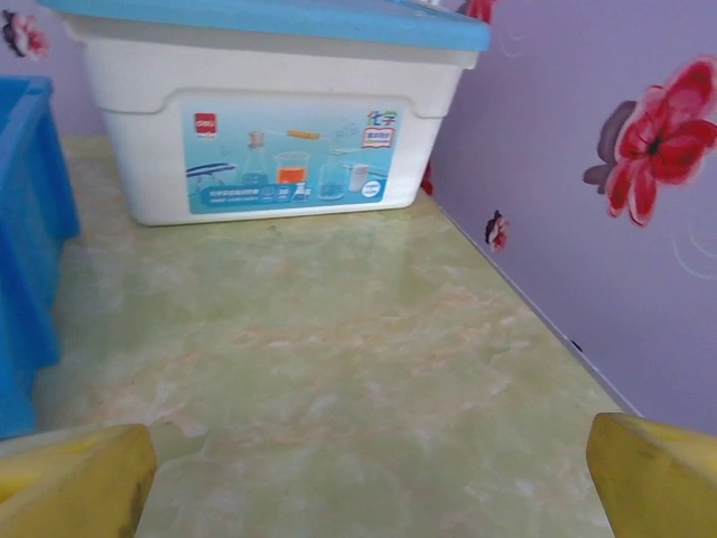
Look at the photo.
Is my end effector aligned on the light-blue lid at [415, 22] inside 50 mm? No
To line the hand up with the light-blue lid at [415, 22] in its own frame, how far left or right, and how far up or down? Right by 3.8 cm and up by 10.4 cm
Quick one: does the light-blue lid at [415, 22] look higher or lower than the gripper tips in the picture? Higher
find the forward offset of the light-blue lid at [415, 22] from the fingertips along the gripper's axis 30.1 cm
